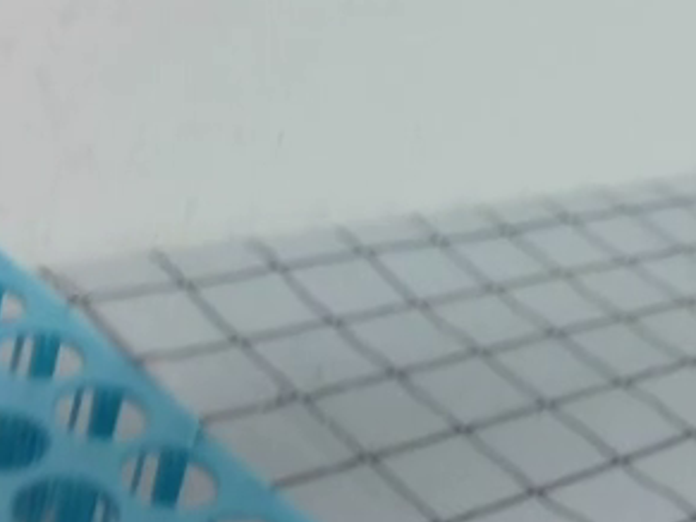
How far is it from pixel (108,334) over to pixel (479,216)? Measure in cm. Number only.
25.2
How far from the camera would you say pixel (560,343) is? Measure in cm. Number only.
63.8
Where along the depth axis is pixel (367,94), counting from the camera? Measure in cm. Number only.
64.9
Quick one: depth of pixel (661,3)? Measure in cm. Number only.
75.9
